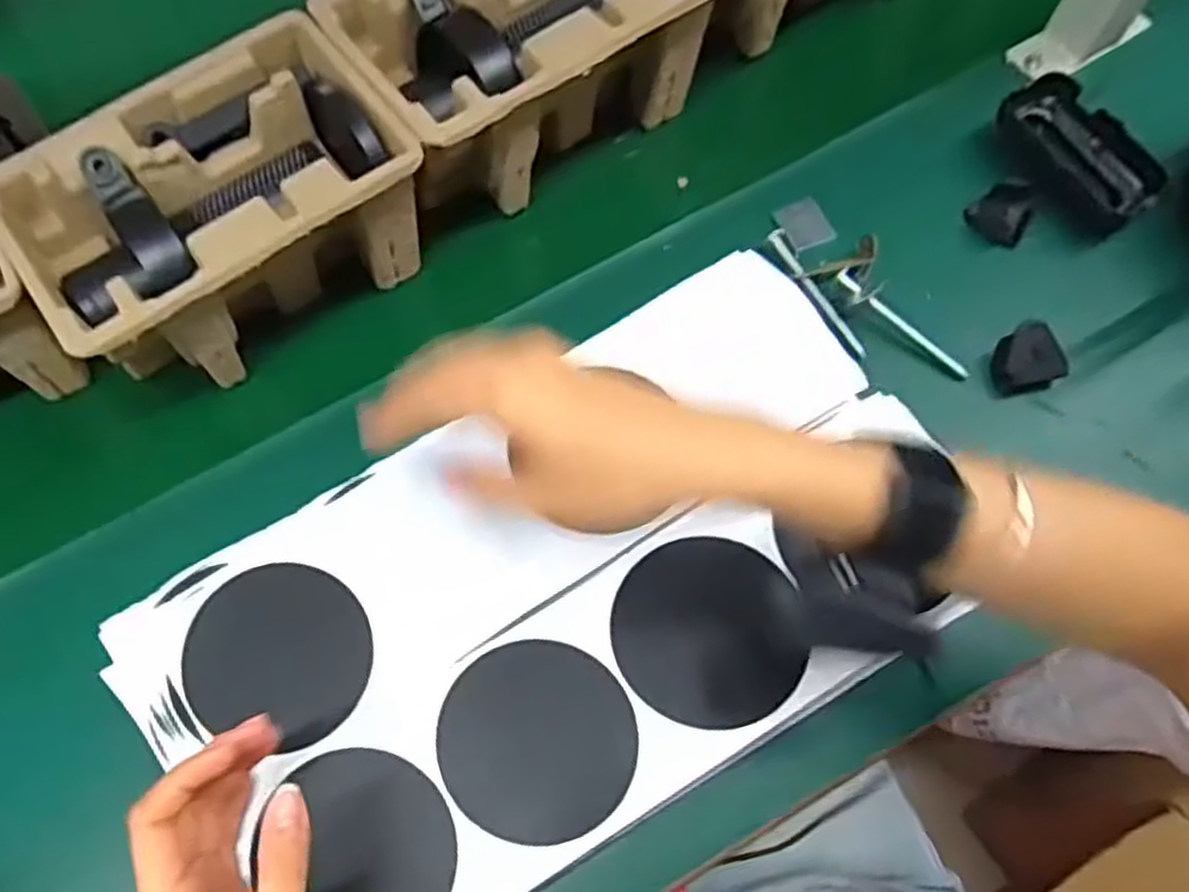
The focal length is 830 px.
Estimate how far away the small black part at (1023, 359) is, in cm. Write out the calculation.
Endpoints: (990, 383), (1059, 341)
Real size ≈ 4.8 cm
Size in pixels = √((1059 - 990)² + (383 - 341)²) = 81 px
Depth = focal length · real size / size in pixels = 830 · 4.8 / 81 = 49.2 cm
